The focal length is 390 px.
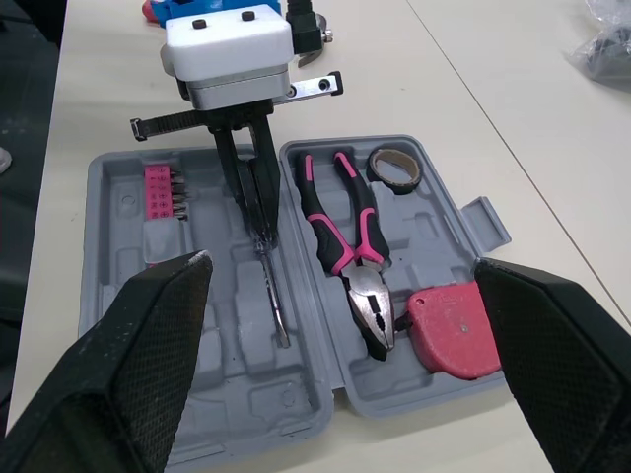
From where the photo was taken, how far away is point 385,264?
25.9 centimetres

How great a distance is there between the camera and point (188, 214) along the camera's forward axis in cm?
25.7

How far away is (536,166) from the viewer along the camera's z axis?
373 mm

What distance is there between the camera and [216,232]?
25.3 cm

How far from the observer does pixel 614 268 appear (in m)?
0.320

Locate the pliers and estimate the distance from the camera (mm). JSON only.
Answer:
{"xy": [369, 295], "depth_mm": 237}

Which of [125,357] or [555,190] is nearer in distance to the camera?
[125,357]

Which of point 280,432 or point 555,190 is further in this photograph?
point 555,190

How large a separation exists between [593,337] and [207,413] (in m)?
0.181

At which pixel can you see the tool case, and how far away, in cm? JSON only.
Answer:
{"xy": [107, 196], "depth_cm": 25.7}

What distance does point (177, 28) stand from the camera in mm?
155

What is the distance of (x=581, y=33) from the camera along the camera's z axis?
0.542 meters

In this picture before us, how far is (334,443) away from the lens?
0.206m

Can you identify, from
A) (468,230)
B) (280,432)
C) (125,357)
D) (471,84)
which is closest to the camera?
(125,357)

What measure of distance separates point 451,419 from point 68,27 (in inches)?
18.51

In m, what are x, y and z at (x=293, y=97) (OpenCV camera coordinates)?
(-0.011, -0.083, 0.224)

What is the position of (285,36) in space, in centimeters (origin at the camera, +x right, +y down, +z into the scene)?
(-1.1, -8.1, 15.2)

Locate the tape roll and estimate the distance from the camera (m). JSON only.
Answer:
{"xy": [395, 170], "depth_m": 0.310}

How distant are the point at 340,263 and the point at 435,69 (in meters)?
0.303

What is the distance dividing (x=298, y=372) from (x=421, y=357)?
7.4 centimetres
